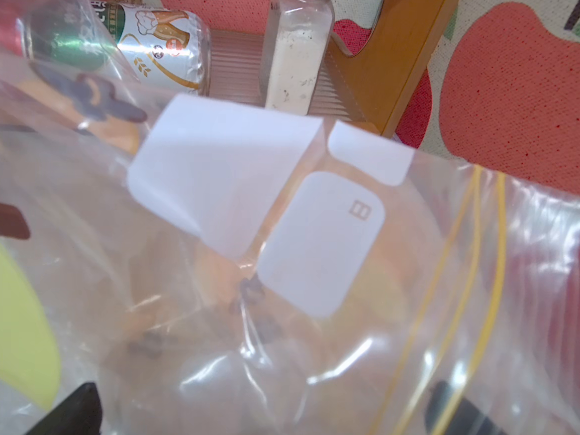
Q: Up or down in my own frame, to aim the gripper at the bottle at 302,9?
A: up
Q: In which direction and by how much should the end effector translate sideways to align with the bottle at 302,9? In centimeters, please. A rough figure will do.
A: right 3 cm
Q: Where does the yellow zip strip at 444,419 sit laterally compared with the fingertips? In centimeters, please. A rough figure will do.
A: right 5 cm
